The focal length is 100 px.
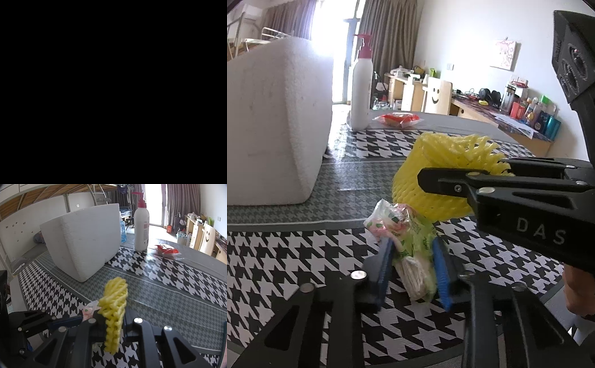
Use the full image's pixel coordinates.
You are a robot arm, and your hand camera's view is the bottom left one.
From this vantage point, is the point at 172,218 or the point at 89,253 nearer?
the point at 89,253

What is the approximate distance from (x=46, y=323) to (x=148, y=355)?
12.8cm

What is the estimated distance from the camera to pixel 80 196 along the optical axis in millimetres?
2049

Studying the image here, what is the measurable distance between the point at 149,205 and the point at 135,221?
3.667 meters

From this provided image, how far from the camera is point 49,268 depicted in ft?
0.980

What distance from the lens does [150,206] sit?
2722 mm

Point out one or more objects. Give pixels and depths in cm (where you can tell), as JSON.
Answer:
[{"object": "net", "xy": [114, 308]}, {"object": "red snack packet", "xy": [167, 250], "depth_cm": 26.1}, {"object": "large white foam box", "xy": [85, 239], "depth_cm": 18.4}]

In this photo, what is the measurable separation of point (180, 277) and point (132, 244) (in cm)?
22.0

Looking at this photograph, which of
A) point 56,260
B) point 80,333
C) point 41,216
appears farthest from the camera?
point 41,216

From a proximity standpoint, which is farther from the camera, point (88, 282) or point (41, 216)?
point (41, 216)

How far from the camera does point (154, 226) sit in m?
3.142

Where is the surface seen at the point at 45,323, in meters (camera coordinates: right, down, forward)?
(-0.093, 0.065, 0.099)

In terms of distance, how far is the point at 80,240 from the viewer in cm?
17.4

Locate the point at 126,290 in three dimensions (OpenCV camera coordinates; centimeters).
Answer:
(1.4, 1.6, 10.3)

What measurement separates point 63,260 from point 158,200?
12.553 ft

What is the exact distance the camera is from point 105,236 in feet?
0.743

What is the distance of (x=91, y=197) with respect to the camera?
239.3cm

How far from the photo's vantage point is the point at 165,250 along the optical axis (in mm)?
267
